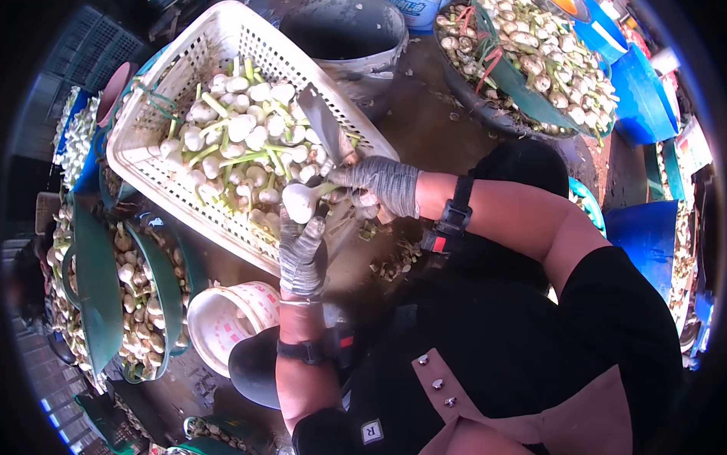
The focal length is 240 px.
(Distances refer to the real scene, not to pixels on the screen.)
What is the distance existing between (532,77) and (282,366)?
69.7 cm

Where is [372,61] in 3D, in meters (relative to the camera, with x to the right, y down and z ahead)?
(0.019, -0.324, 0.378)

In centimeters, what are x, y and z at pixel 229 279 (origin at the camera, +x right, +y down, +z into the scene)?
(-49.8, 18.7, 76.3)

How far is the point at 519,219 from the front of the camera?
250mm

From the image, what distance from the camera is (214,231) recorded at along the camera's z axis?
35.1cm

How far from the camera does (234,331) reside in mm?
685

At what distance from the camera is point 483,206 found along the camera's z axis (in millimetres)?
270

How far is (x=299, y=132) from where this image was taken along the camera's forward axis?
0.499m

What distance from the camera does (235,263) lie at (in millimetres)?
802

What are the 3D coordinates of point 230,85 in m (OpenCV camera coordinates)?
(-0.310, -0.338, 0.416)

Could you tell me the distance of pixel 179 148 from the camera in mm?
368

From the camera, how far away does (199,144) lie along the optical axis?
0.388 m

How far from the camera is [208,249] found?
77.5 centimetres
